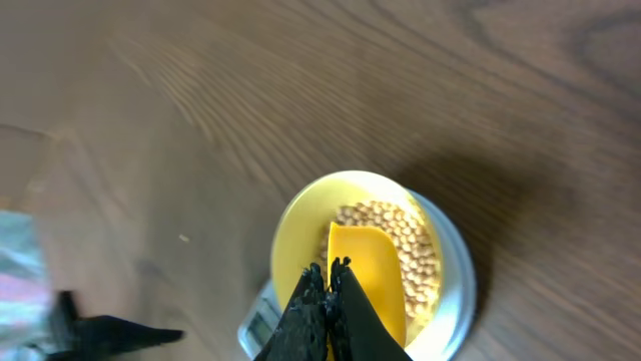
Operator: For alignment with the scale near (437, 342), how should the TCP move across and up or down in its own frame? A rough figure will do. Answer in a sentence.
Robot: To center the scale on the tool axis, the gripper moves 8 centimetres right and 11 centimetres down.
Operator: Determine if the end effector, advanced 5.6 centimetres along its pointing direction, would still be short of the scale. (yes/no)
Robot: Yes.
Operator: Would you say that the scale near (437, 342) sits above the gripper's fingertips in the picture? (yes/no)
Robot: No.
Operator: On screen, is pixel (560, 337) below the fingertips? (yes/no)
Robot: Yes.
